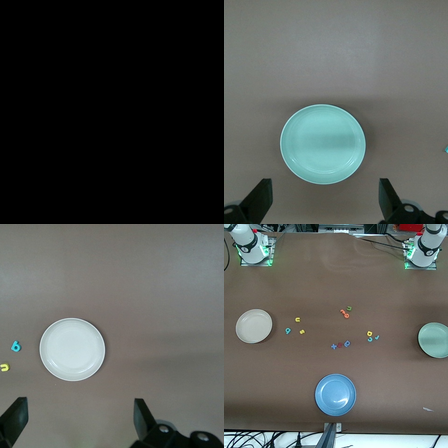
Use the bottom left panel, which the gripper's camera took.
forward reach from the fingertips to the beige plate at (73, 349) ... 40.5 centimeters.
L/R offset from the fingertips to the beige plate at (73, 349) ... 5.3 centimeters to the left.
